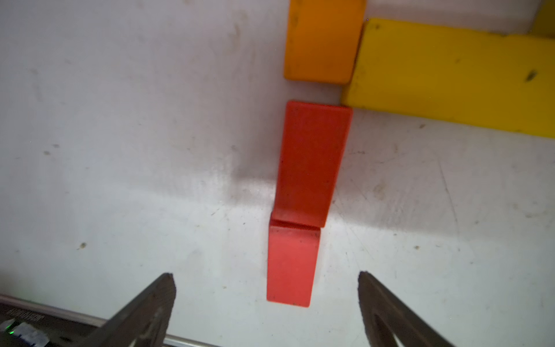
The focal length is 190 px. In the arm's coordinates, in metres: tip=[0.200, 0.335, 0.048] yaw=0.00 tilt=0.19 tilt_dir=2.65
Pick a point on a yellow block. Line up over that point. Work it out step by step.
Yellow block: at (465, 76)
Spot straight below the gripper: (278, 249)
Error right in the picture ~ 0.071 m
Error up in the picture ~ 0.088 m
Picture right, in the arm's axes = (cos(yaw), sin(yaw)) = (cos(0.00), sin(0.00)) = (1.000, 0.000)
Picture up, in the arm's axes = (-sin(yaw), cos(yaw)) = (0.000, 1.000)
Move = error right * picture right + error up * picture up = 0.071 * (1.000, 0.000) + 0.088 * (0.000, 1.000) = (0.071, 0.088) m
Goal = tip + move = (0.200, 0.335) + (0.071, 0.088) = (0.271, 0.423) m
Length of the move = sqrt(0.071**2 + 0.088**2) = 0.113 m
Lined up to begin with (within 0.02 m)? 0.113 >= 0.02, so no
